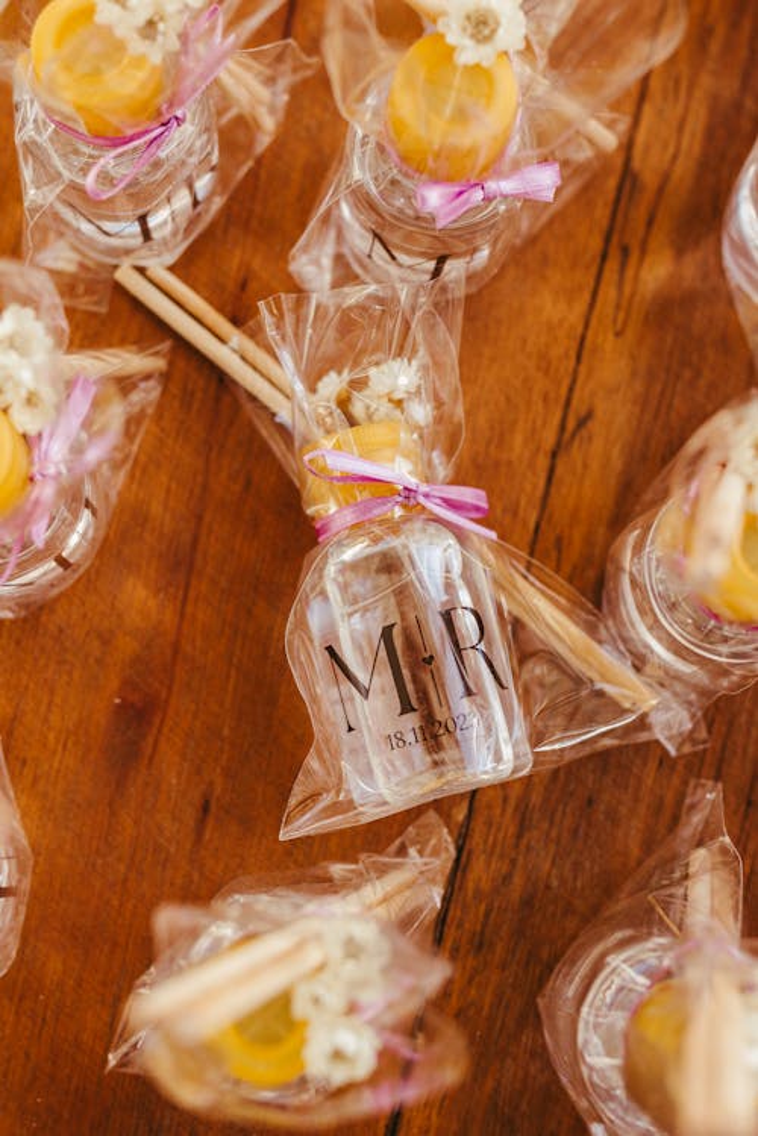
Estimate the actual length of the wooden stick bundle at (275, 399).
161 mm.
what length is the pink ribbon at (405, 496)
42 mm.
